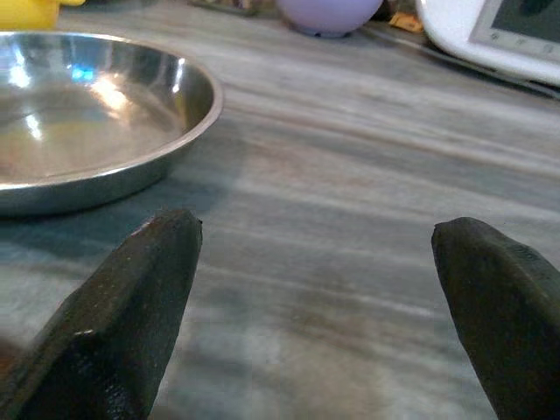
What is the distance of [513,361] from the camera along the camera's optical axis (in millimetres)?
66

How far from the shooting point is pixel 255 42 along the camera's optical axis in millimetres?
314

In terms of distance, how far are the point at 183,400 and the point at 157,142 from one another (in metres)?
0.125

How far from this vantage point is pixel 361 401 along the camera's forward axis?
0.094 m

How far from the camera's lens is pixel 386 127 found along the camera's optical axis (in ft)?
0.728

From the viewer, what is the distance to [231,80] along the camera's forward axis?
0.235m

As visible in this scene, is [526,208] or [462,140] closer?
[526,208]

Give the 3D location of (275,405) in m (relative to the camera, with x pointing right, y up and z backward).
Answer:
(-0.001, -0.052, -0.090)

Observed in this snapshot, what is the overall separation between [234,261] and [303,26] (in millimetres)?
320

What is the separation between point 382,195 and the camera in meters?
0.166

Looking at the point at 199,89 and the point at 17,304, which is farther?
the point at 199,89

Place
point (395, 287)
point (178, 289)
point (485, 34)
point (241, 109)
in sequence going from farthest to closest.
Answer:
point (485, 34)
point (241, 109)
point (395, 287)
point (178, 289)

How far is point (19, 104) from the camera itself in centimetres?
18.2

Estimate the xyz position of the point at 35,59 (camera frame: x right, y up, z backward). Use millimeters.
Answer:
(-134, 79, -194)

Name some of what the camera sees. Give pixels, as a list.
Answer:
- steel dish (87,122)

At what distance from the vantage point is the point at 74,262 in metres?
0.113

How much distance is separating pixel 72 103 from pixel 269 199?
0.124m

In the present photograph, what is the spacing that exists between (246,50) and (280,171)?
0.170 metres
